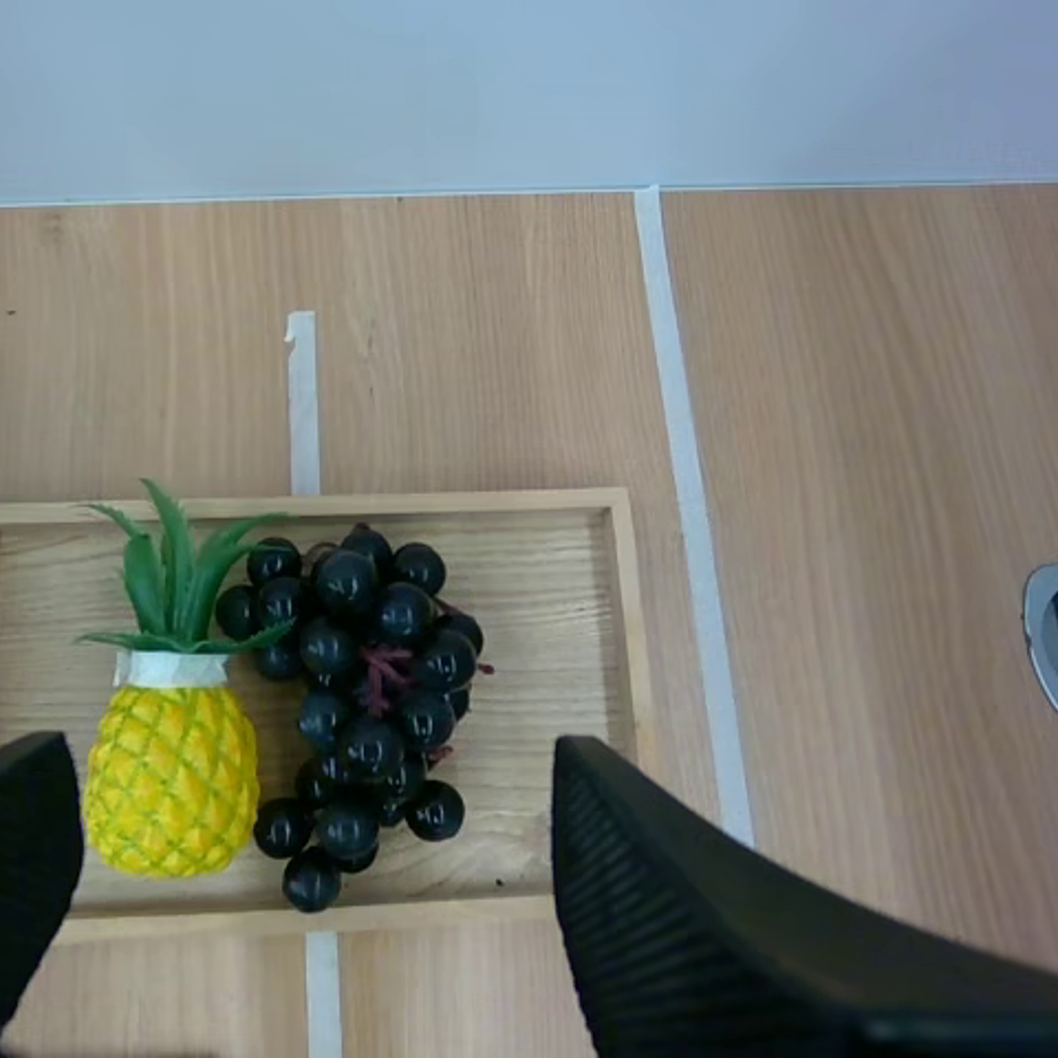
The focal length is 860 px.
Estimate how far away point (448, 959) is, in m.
0.322
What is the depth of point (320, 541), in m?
0.347
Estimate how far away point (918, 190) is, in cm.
40.6
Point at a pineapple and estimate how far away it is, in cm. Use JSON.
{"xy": [173, 770], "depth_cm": 27.1}
